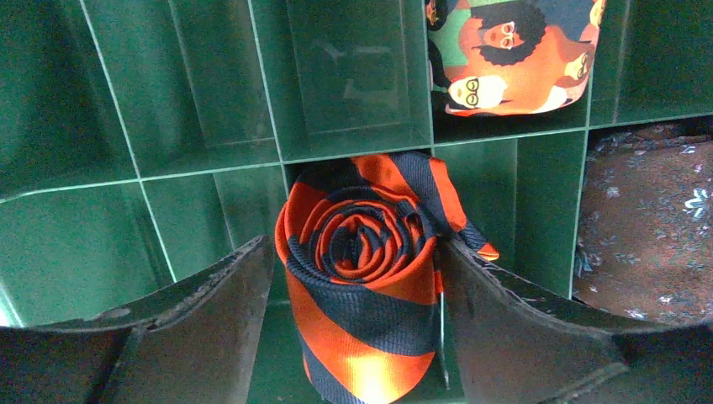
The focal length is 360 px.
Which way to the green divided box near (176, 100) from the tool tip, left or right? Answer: The answer is left.
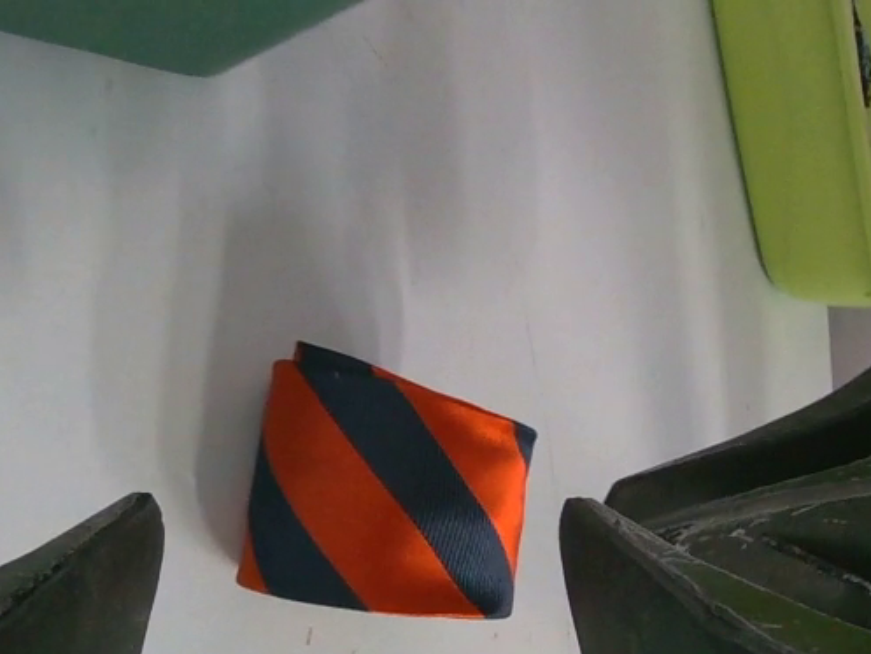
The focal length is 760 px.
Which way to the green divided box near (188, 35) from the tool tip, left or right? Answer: The answer is left.
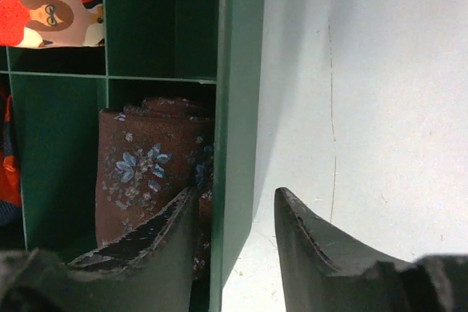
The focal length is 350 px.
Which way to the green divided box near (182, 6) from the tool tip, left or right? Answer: The answer is left.
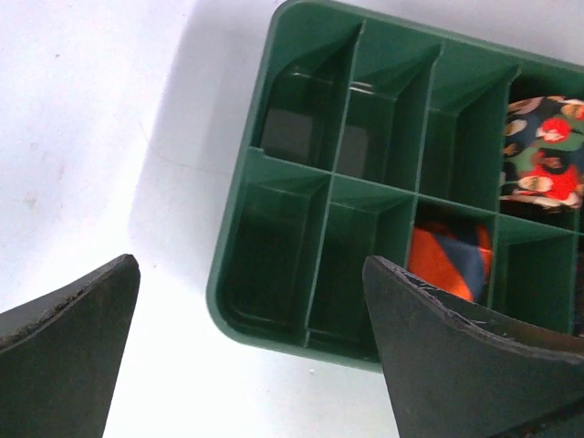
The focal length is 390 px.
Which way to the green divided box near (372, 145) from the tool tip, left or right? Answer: The answer is right.
